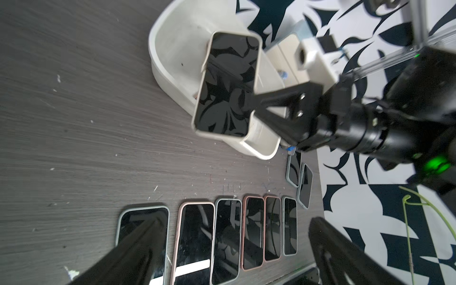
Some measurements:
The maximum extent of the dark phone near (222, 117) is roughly 14 cm.
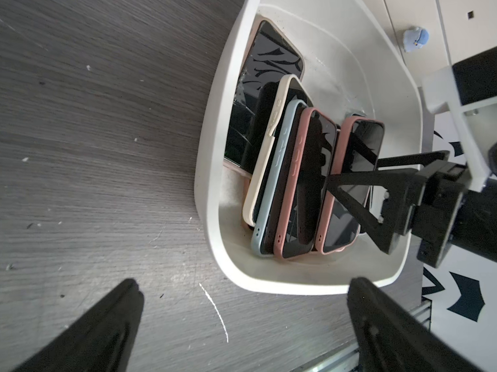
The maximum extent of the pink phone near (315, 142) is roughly 14 cm.
